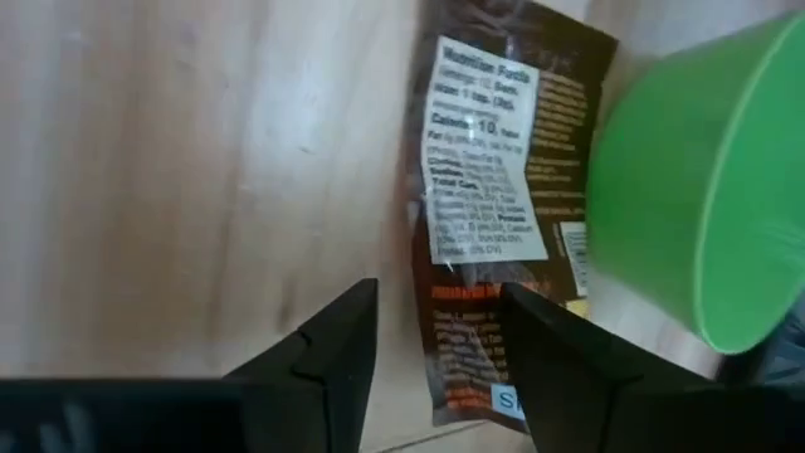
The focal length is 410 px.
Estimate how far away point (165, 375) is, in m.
0.093
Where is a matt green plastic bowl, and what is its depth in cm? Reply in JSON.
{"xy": [705, 189], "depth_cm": 11.0}
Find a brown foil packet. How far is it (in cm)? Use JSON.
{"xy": [505, 227], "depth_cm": 11.9}
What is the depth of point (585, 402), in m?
0.065
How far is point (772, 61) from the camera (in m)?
0.156
